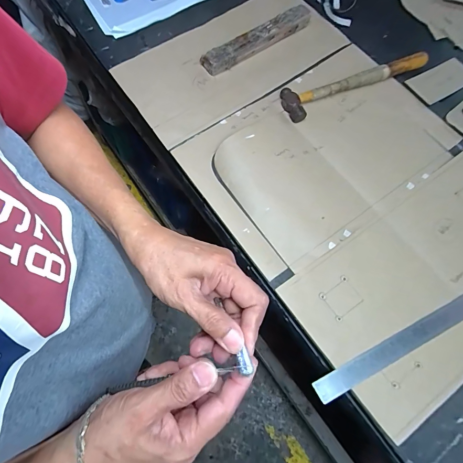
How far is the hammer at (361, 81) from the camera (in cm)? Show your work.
Opposite edges: (280, 101), (427, 62)
Actual size across the line of sight ~ 30.6 cm
Apparent size = sqrt((427 - 280)**2 + (101 - 62)**2) = 152 px
Focal length ~ 300 px
Distance from the camera = focal length * actual size / apparent size = 300 * 30.6 / 152 = 60.4 cm
